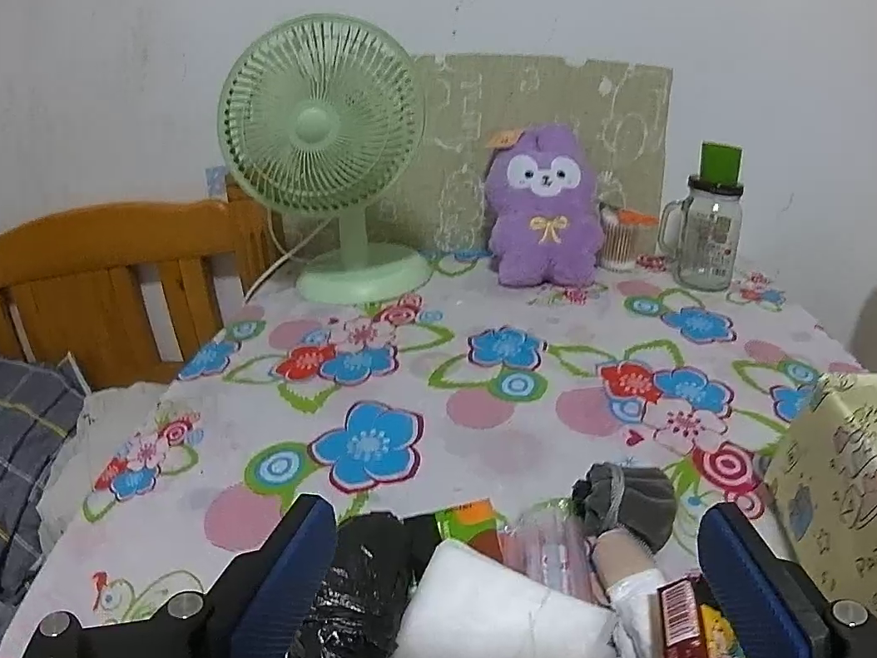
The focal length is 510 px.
Is the sign of range_to(the pink packet seen at (x=549, y=546)) minus range_to(the green lid) negative or positive?
Answer:
negative
If you read the photo like a line of Hebrew text, does the green lid come after or before the middle?
Answer:
before
Were the purple plush toy and the green desk fan swapped, would the camera then see the purple plush toy to the right or left of the green desk fan?
Answer:
left
If the green desk fan tows the pink packet seen at (x=549, y=546) behind it, which way is the pair heading in the image, right or left?
Answer:
left
To tow the pink packet seen at (x=549, y=546) over to the green lid, which way should the robot drag it, right or left?
Answer:
right
